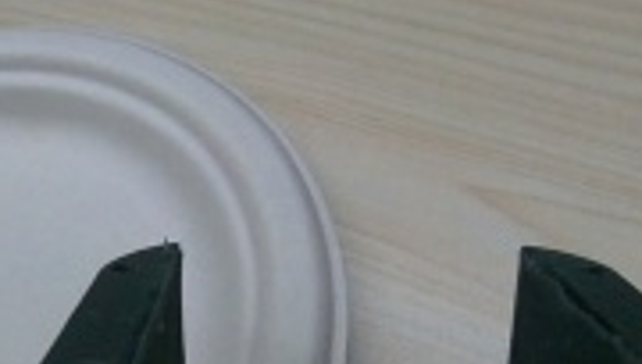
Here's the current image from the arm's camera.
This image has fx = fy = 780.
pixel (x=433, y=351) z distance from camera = 15 cm.
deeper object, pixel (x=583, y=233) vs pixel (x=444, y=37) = Pixel (x=444, y=37).
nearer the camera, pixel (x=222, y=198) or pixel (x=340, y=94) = Pixel (x=222, y=198).
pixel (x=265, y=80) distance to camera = 21 cm.
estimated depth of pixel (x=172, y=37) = 22 cm.
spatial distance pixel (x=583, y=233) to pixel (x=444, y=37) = 7 cm.
